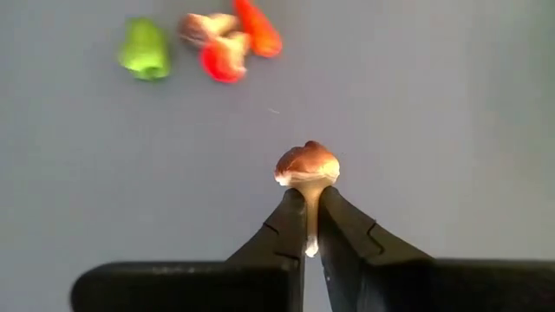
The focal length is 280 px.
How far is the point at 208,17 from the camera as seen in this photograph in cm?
17.3

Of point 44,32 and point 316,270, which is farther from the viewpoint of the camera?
point 44,32

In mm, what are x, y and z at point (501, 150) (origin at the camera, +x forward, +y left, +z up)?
(178, -143, 3)

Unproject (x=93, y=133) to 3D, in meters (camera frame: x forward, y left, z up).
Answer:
(0.177, 0.115, 0.014)

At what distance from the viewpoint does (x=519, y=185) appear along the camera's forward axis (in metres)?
0.173

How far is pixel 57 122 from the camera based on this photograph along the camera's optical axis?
17.8 centimetres

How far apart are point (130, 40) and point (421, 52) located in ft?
0.617

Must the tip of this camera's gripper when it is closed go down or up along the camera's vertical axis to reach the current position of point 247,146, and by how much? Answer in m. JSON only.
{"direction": "up", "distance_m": 0.024}

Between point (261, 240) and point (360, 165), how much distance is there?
4.81 inches

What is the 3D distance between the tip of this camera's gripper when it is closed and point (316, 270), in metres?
0.072

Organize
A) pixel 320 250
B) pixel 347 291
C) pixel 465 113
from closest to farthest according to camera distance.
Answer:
pixel 347 291
pixel 320 250
pixel 465 113

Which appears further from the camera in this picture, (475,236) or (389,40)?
(389,40)

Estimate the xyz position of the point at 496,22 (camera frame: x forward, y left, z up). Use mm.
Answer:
(198, -156, 93)

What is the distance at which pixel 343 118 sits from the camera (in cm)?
18.1

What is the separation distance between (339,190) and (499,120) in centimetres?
11.6

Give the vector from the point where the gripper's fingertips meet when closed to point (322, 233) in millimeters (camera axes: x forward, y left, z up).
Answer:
(-19, -4, -7)

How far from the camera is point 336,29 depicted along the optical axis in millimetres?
195

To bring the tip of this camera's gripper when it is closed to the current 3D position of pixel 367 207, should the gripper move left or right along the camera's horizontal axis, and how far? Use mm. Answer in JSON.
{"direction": "right", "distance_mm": 44}

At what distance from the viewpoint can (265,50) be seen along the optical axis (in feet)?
0.589

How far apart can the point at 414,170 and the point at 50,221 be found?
22.0 cm

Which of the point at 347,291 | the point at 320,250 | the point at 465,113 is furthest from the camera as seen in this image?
the point at 465,113

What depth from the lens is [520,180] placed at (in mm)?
174

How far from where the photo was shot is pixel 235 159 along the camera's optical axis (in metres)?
0.174

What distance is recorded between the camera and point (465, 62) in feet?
0.628

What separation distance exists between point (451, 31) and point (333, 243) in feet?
0.636

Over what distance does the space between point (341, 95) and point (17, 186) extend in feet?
0.678

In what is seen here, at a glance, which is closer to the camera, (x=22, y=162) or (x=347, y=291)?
(x=347, y=291)
